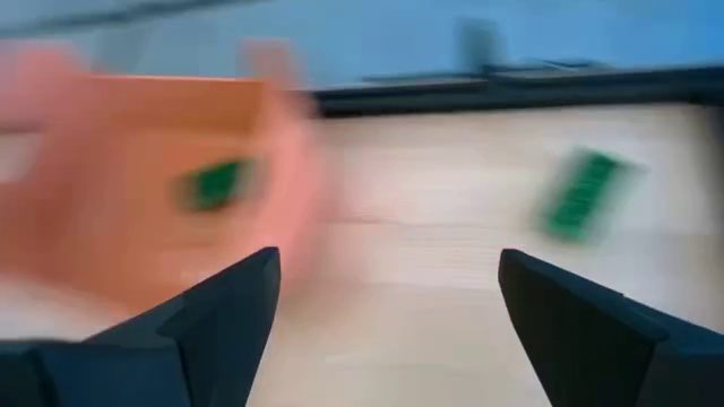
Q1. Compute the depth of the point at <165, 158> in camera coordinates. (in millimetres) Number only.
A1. 351

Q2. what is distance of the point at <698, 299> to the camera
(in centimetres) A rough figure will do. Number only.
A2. 21

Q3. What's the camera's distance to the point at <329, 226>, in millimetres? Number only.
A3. 293

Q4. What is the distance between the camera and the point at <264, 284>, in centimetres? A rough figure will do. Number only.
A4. 9

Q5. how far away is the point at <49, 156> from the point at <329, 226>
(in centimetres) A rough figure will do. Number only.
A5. 26

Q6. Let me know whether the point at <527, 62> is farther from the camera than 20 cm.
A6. yep

